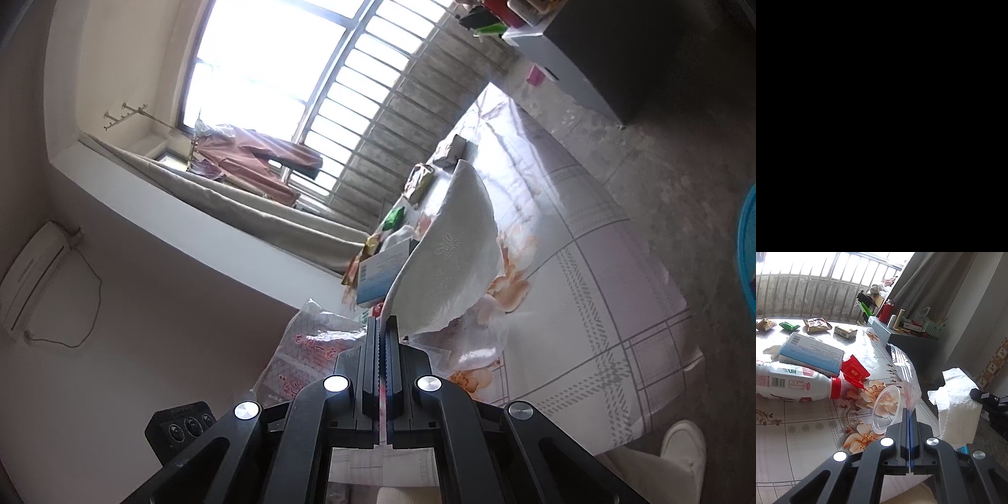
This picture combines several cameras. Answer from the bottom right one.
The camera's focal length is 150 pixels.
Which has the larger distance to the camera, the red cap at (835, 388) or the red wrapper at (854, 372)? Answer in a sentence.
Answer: That would be the red wrapper.
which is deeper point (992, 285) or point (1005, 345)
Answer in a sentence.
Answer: It's point (1005, 345).
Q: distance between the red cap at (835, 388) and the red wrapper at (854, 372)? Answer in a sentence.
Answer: It comes to 9.7 cm.
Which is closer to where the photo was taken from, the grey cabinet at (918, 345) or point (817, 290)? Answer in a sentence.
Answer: The grey cabinet at (918, 345) is closer to the camera.
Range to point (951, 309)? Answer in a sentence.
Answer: Its depth is about 122.3 cm.
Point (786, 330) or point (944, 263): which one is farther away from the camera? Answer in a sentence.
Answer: Point (944, 263) is more distant.
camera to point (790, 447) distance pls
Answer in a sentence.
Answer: The camera is 17.5 cm from point (790, 447).
